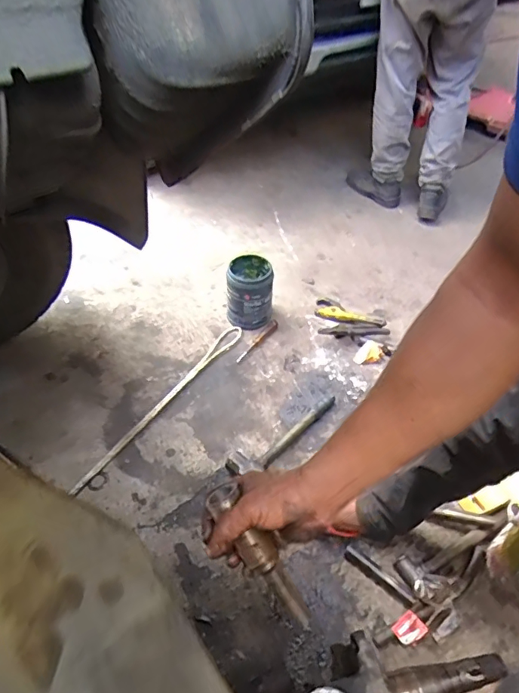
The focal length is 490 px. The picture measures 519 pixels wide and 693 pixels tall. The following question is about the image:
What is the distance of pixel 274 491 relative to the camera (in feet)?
1.54

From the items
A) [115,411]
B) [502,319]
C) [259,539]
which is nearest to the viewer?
[502,319]

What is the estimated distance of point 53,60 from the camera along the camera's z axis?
1.174 ft

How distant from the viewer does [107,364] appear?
1322mm

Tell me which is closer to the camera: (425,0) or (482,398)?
(482,398)

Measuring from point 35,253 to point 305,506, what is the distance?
924 mm

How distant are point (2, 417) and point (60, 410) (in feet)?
0.42

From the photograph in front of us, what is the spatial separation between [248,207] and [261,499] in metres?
1.48

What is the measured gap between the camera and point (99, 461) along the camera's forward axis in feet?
3.67

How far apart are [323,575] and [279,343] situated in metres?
0.63

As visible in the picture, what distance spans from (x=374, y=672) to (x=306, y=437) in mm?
754

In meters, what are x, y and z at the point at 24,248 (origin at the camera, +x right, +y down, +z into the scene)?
(-0.510, -0.212, 1.069)

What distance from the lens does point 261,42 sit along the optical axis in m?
0.41

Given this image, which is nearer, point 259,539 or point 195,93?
point 195,93

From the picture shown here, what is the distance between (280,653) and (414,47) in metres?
1.64

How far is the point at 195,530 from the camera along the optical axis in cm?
103.8

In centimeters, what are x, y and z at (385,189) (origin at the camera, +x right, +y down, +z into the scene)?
(46.2, -57.8, 181.2)

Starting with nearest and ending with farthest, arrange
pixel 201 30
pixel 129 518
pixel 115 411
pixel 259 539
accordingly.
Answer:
pixel 201 30 → pixel 259 539 → pixel 129 518 → pixel 115 411

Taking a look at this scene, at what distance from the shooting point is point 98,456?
3.815 ft

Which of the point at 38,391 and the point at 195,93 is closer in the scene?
the point at 195,93

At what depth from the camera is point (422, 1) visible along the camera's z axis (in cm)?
137.7

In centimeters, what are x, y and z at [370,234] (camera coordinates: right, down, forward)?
(39.5, -40.0, 176.0)

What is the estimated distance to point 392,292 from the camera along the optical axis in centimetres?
157.1
